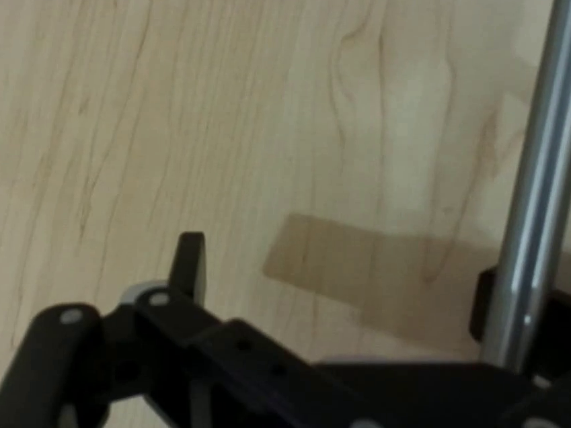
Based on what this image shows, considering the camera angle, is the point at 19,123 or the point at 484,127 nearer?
the point at 484,127

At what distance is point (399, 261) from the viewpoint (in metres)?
0.156

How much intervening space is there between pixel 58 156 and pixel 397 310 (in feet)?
0.535

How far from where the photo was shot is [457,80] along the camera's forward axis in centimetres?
15.5

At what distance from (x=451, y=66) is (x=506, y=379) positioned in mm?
98

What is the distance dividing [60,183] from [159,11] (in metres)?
0.088

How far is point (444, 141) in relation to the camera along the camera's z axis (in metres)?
0.155

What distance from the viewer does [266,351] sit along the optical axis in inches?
3.56

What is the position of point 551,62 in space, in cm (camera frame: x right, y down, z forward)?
(6.3, -3.6, 12.3)

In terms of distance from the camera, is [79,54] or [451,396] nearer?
[451,396]

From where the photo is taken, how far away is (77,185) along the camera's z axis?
213mm

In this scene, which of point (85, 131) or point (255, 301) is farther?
point (85, 131)

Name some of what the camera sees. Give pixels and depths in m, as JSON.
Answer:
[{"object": "steel handle", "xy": [549, 164], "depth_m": 0.120}]

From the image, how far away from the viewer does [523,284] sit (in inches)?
4.84

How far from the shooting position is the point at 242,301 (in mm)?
176

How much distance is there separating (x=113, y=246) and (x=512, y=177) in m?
0.149

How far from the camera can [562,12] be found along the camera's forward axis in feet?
0.402

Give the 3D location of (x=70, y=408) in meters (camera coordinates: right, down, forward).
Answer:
(-0.036, 0.033, 0.081)
